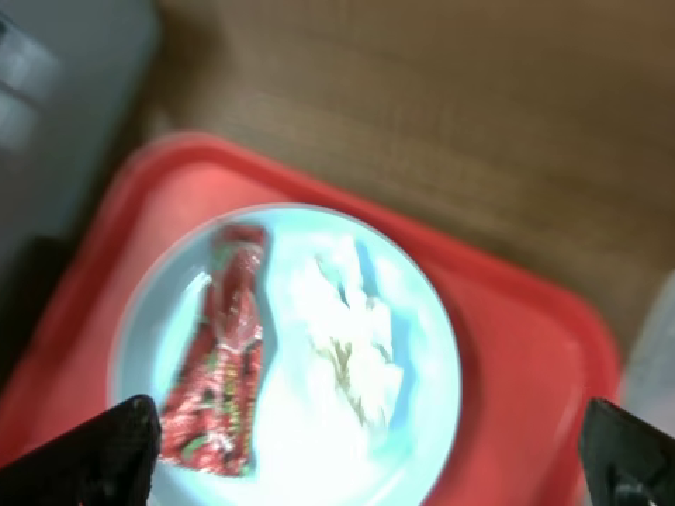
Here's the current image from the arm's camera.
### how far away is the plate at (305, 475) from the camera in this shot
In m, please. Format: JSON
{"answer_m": 0.25}

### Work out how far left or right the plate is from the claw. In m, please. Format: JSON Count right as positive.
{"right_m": -0.03}

